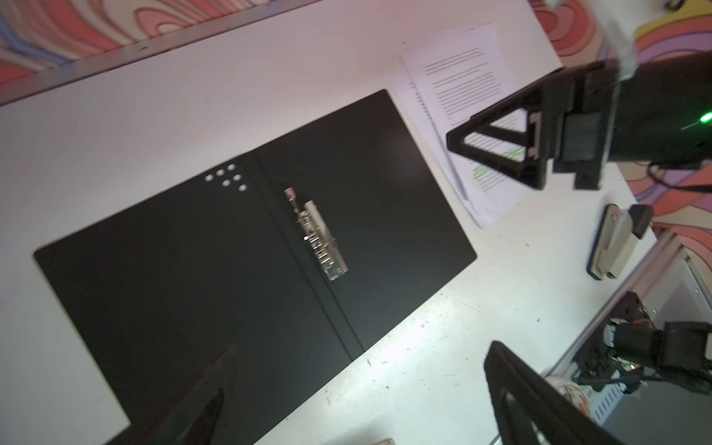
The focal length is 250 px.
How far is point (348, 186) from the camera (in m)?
0.374
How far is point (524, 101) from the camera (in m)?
0.171
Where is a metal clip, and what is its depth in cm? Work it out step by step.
Position in the image: (320, 238)
Opposite edges: (290, 187), (340, 275)
Span in pixels = sqrt((340 - 290)^2 + (275 - 187)^2) = 101 px
Physical span ≈ 13.6 cm
Distance from the camera = focal length * physical span / span in pixels = 250 * 13.6 / 101 = 33.7 cm
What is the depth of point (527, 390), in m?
0.072
